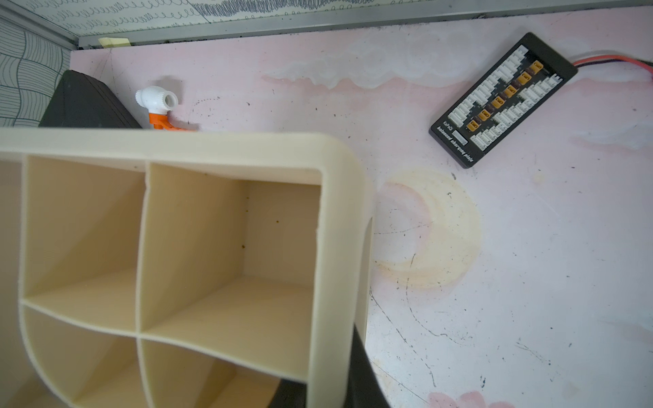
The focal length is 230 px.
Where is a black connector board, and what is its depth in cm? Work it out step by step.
Position in the image: (531, 71)
Endpoints: (481, 78), (522, 120)
Apparent size = √((522 - 481)² + (120 - 78)²) = 59 px
True size ≈ 6.6 cm
Distance from the camera = focal length · true size / apparent size = 230 · 6.6 / 59 = 25.7 cm
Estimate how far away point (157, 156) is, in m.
0.083
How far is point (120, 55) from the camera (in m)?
0.464
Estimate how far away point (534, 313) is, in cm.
27.3
